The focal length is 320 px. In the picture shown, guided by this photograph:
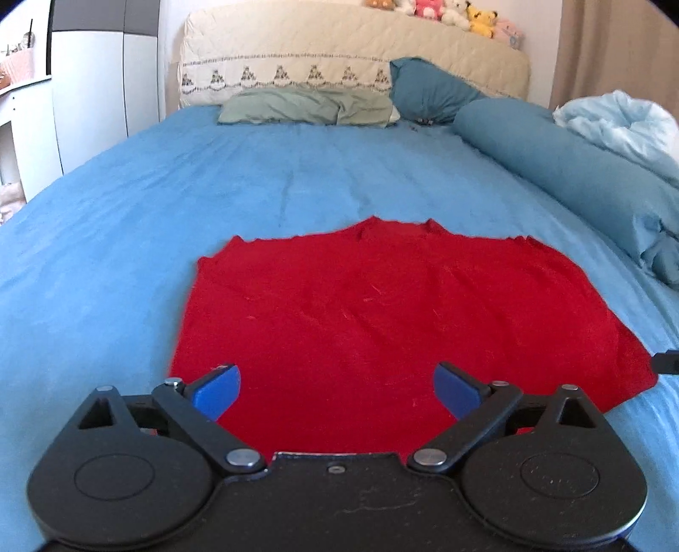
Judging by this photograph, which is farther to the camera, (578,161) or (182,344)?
(578,161)

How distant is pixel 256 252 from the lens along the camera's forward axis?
31.1 cm

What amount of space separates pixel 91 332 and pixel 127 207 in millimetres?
262

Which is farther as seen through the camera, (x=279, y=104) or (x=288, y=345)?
(x=279, y=104)

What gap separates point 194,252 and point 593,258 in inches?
22.02

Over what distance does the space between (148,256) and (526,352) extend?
37.2 cm

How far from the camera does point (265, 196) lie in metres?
0.43

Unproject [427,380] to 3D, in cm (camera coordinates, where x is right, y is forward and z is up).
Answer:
(6.0, 19.6, -5.5)

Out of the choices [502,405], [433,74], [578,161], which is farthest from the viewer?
[433,74]

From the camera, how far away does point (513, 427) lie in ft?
0.28

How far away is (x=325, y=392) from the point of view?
0.615ft

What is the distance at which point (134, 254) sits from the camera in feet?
0.98

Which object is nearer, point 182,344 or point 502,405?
point 502,405

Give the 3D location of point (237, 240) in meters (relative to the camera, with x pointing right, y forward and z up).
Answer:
(-0.105, 0.329, 0.061)

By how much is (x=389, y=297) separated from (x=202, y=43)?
5.210ft

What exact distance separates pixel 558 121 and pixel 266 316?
0.98 m

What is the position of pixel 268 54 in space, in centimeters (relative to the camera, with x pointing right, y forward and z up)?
(-30.0, 110.9, 109.5)

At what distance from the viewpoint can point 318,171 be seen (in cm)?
53.6

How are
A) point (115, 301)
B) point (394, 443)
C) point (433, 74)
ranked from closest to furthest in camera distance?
point (394, 443) < point (115, 301) < point (433, 74)

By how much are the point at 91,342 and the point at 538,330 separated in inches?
14.91

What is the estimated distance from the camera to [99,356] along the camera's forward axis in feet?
0.63

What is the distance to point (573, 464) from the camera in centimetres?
4.7

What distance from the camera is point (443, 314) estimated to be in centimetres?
25.1
